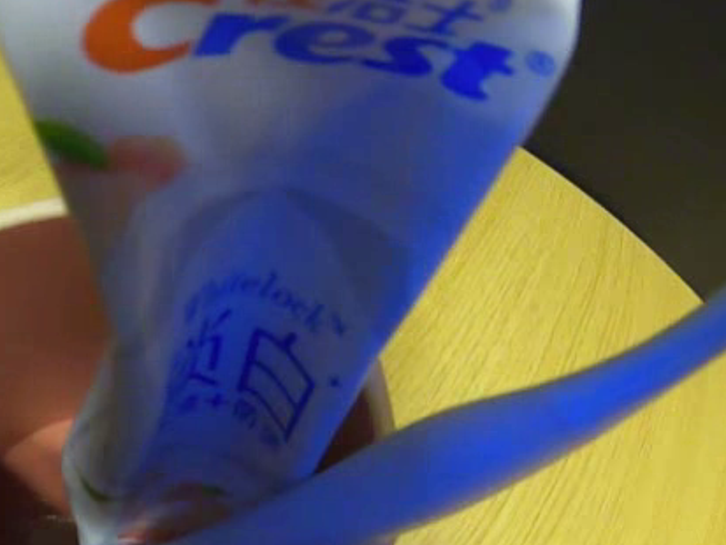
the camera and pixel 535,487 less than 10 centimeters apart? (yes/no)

no

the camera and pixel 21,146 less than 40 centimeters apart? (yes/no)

yes

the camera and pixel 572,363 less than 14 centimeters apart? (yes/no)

no

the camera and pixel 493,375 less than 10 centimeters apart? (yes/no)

no

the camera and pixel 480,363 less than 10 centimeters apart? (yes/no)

no

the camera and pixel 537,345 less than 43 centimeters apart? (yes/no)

yes

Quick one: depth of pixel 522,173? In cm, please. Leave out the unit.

33.8

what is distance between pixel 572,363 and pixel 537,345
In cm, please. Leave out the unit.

2.3

